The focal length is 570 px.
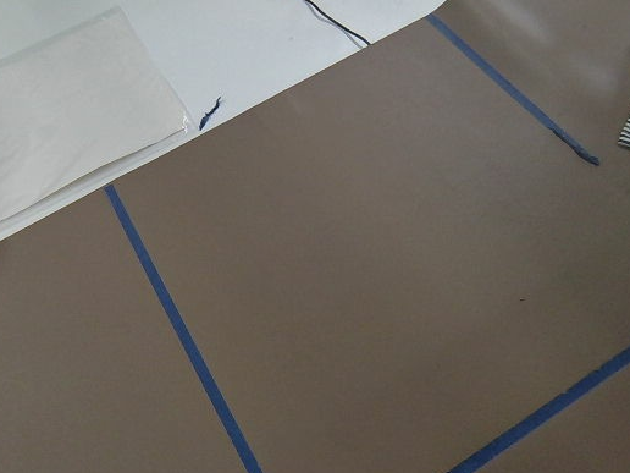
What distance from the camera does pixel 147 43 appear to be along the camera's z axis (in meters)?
0.824

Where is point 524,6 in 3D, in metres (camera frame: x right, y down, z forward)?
(0.234, -0.257, 0.649)

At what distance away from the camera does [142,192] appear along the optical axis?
57.2cm

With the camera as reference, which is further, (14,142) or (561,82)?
(14,142)

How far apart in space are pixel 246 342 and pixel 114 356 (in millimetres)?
117

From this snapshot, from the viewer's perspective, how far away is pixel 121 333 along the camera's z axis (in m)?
0.499

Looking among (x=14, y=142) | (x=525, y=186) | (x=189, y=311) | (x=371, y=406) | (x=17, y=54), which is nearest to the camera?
(x=371, y=406)

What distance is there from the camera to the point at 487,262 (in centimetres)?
50.3

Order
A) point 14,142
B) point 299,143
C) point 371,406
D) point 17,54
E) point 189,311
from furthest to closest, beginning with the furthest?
1. point 17,54
2. point 14,142
3. point 299,143
4. point 189,311
5. point 371,406

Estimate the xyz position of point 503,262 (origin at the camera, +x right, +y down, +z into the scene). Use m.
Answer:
(0.165, 0.023, 0.502)

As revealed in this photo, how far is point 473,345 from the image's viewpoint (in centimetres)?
46.8

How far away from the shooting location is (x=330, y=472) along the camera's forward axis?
0.429 meters

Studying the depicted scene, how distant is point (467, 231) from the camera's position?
1.704 ft

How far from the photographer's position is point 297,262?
51.9 cm

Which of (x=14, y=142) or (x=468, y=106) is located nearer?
(x=468, y=106)

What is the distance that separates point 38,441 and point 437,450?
0.323 m

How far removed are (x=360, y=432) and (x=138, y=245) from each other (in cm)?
27.0

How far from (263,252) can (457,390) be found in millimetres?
207

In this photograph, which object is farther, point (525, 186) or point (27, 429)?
point (525, 186)

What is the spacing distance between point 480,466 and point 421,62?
409mm

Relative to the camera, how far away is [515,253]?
0.505 m

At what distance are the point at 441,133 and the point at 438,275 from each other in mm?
157

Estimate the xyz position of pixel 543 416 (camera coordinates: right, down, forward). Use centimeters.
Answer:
(17.5, 13.7, 43.7)
